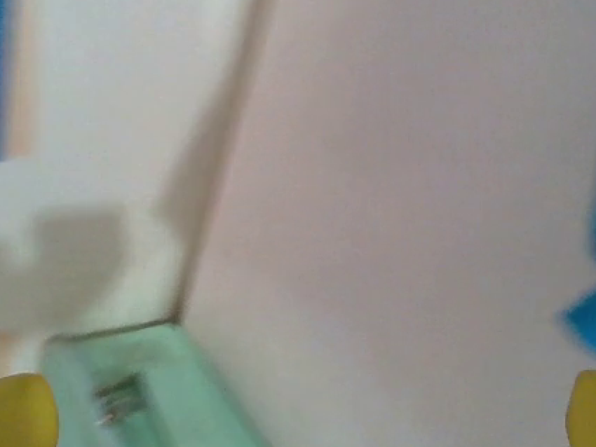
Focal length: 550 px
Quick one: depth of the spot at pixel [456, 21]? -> 21.8 centimetres
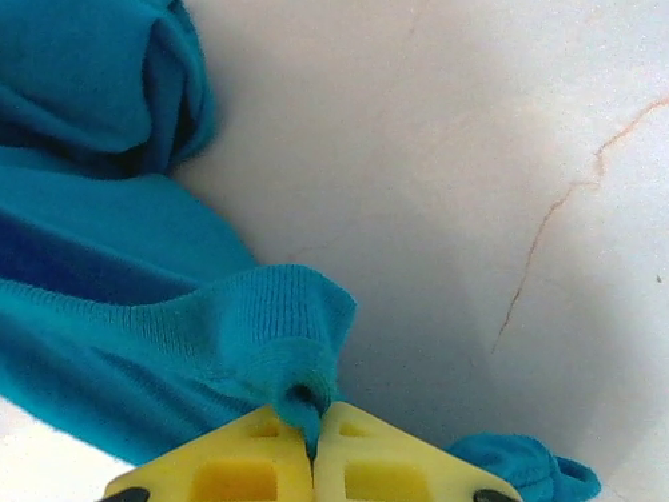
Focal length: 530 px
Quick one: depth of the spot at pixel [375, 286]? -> 23.8 centimetres
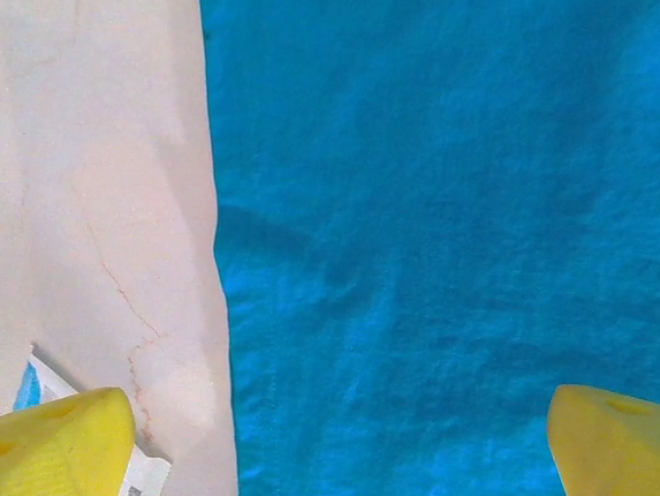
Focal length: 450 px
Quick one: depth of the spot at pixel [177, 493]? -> 22.3 centimetres
